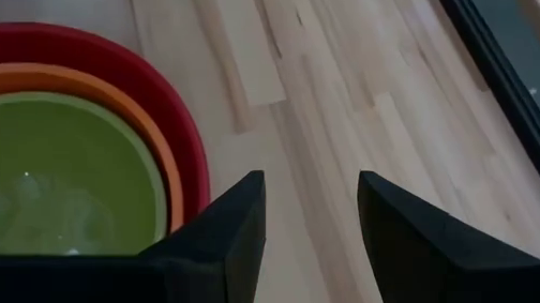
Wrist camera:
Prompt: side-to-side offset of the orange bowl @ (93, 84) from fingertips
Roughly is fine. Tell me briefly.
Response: Looks like 6 in left.

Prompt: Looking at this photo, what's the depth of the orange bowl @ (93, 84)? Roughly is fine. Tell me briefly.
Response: Its depth is about 10 in.

